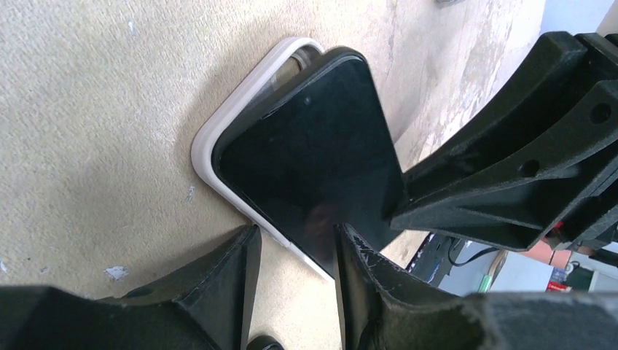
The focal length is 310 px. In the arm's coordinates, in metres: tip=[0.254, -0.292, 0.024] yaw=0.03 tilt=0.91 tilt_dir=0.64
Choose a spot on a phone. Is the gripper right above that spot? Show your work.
Phone: pixel (305, 160)
Where the gripper would land: (293, 229)
Gap right in the image ≈ 0.002 m
Gap up in the image ≈ 0.035 m
Image right, in the arm's axes = (cos(yaw), sin(yaw)) = (cos(0.03), sin(0.03)) = (1.000, 0.030)
Image up, in the arm's axes = (-sin(yaw), cos(yaw)) = (-0.030, 1.000)
Move = gap right × image right + gap up × image up = 0.002 × (1.000, 0.030) + 0.035 × (-0.030, 1.000) = (0.001, 0.035) m
Goal = tip + move = (0.254, -0.292) + (0.001, 0.035) = (0.255, -0.257) m
Distance to move = √(0.001² + 0.035²) = 0.035 m
Lined up (within 0.02 m)? 0.035 ≥ 0.02, so no
